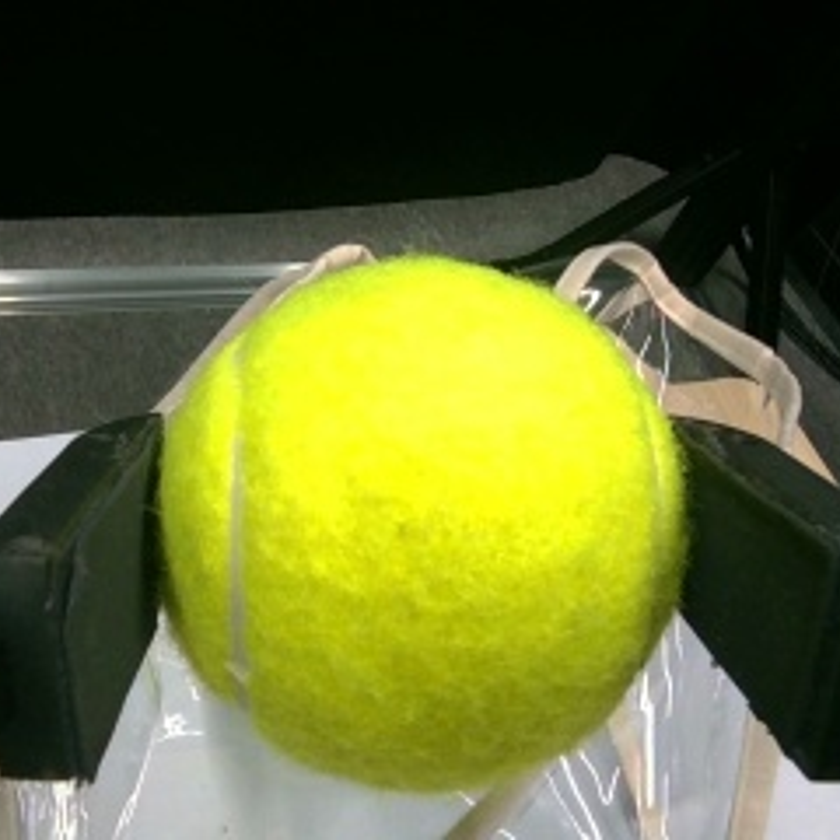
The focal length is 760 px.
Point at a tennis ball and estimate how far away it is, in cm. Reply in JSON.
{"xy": [425, 495], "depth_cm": 7.2}
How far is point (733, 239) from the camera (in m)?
1.403
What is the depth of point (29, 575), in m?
0.066
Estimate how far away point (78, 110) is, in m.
1.065
